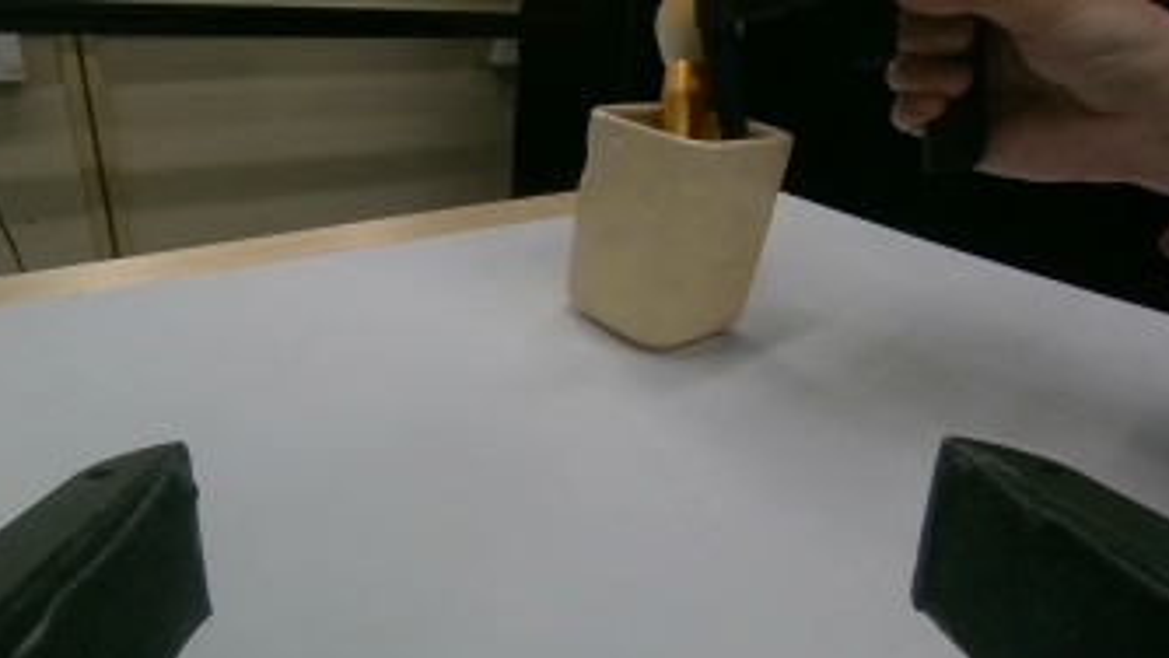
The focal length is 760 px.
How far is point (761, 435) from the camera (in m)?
0.34
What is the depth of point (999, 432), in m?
0.36
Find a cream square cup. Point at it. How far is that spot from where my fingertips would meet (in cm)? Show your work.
Where the fingertips would meet: pixel (548, 471), depth ≈ 11.4 cm
Cream square cup: pixel (677, 201), depth ≈ 35.5 cm
Forward = object depth - fingertip depth = 35.5 - 11.4 = 24.1 cm
Right of the fingertips ≈ 8.1 cm
Down from the fingertips ≈ -11.0 cm
Total distance = √(forward² + right² + down²) = √(24.1² + 8.1² + (-11.0)²) = 27.7 cm
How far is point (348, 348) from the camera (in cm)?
37.8
